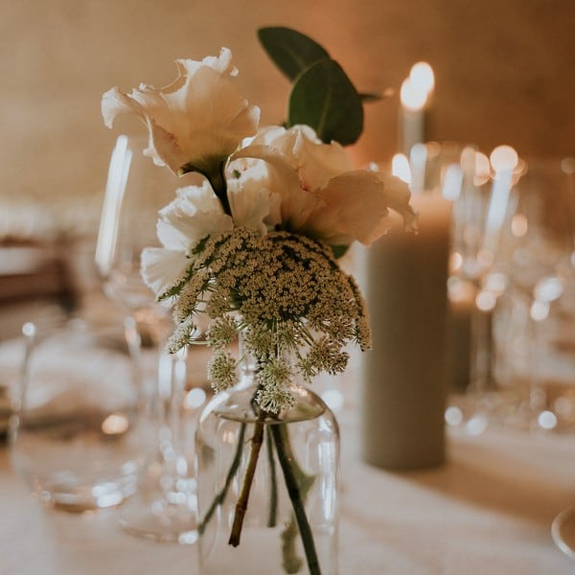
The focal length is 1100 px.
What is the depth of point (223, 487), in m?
0.525
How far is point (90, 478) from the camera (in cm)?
65.1
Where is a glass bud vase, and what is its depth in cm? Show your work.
Position in the image: (266, 485)
Edge pixels: (251, 372), (272, 573)
Size in pixels = sqrt((272 - 251)^2 + (573 - 372)^2) = 202 px
Real size ≈ 9.6 cm
Depth = focal length * real size / size in pixels = 1100 * 9.6 / 202 = 52.3 cm
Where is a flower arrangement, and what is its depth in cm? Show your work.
Position in the image: (263, 216)
Edge pixels: (236, 541), (263, 32)
Size in pixels = sqrt((263 - 236)^2 + (541 - 32)^2) = 510 px
Real size ≈ 23.1 cm
Depth = focal length * real size / size in pixels = 1100 * 23.1 / 510 = 49.8 cm
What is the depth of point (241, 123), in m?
0.488
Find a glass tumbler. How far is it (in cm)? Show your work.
Position in the image: (80, 414)
Edge pixels: (79, 510), (80, 322)
Size in pixels = sqrt((80 - 79)^2 + (510 - 322)^2) = 188 px
Real size ≈ 11.1 cm
Depth = focal length * real size / size in pixels = 1100 * 11.1 / 188 = 64.9 cm
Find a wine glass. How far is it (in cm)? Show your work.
Position in the image: (155, 325)
Edge pixels: (124, 135), (175, 540)
Size in pixels = sqrt((175 - 124)^2 + (540 - 135)^2) = 408 px
Real size ≈ 24.1 cm
Depth = focal length * real size / size in pixels = 1100 * 24.1 / 408 = 65.0 cm
